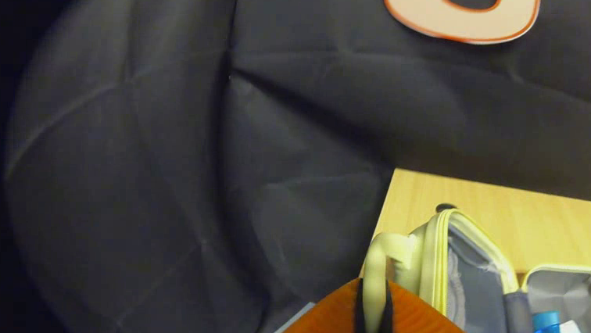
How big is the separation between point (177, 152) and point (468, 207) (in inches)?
26.23

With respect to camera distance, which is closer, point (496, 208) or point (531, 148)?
point (531, 148)

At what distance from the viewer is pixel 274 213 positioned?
70.4 centimetres

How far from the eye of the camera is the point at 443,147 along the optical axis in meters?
0.52

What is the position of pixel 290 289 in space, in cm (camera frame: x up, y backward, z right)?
(-44.5, -72.6, -4.4)

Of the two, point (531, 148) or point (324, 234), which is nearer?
point (531, 148)

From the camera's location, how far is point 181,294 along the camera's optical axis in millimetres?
471

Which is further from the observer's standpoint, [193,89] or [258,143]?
[258,143]

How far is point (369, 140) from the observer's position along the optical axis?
2.008 ft

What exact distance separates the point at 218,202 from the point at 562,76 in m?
0.83

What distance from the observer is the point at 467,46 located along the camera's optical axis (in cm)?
34.2

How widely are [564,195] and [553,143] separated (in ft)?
0.74

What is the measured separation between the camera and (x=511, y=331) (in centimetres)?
9.5

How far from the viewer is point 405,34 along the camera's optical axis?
0.39 meters

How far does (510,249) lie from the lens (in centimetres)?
34.6

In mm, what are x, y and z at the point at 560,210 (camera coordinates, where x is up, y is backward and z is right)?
(-135, -369, 684)

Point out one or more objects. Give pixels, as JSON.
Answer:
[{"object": "suitcase", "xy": [501, 281]}]

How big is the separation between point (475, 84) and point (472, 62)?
0.188ft
